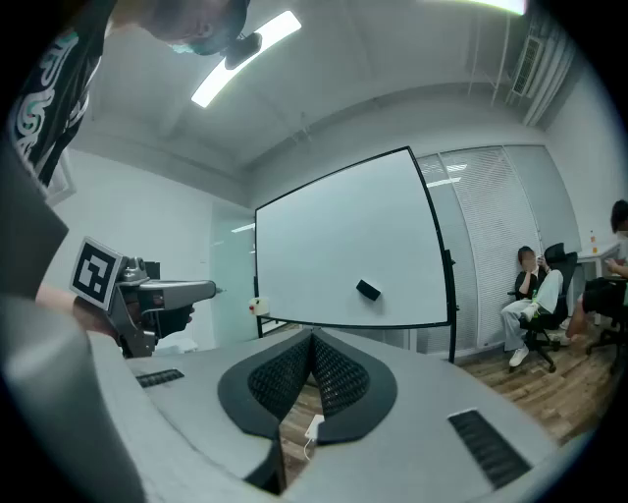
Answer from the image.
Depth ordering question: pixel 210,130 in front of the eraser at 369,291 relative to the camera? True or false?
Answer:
false
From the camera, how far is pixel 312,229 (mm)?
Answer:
880 millimetres
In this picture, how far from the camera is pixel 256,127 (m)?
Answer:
1.927 metres
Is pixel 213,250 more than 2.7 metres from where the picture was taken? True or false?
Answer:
false
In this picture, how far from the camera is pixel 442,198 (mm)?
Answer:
1381 millimetres
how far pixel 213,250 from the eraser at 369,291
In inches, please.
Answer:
83.9 inches
